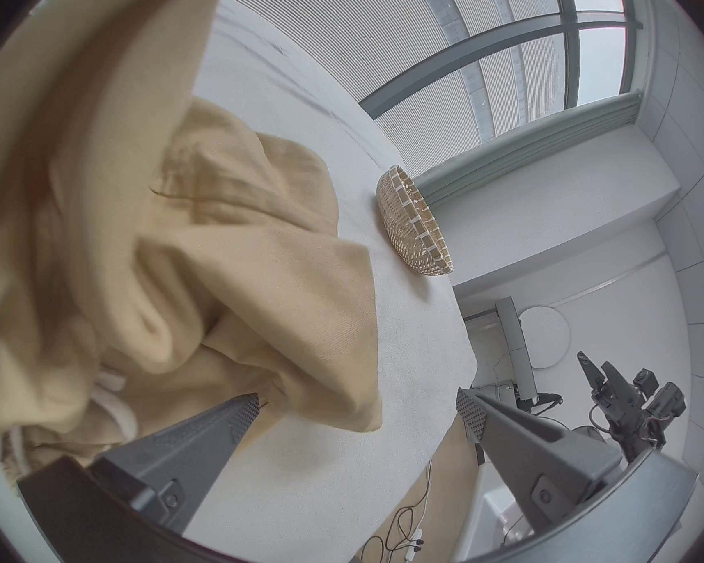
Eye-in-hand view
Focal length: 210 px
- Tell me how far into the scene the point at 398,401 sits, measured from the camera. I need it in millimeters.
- About 252 mm.
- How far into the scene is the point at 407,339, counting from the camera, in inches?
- About 12.9 in.
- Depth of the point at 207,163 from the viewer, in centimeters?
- About 9.6 cm.
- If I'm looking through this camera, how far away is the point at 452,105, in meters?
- About 1.041 m.
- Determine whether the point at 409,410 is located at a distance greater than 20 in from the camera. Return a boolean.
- False
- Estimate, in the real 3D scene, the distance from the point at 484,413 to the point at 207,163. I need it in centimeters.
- About 18.0 cm.
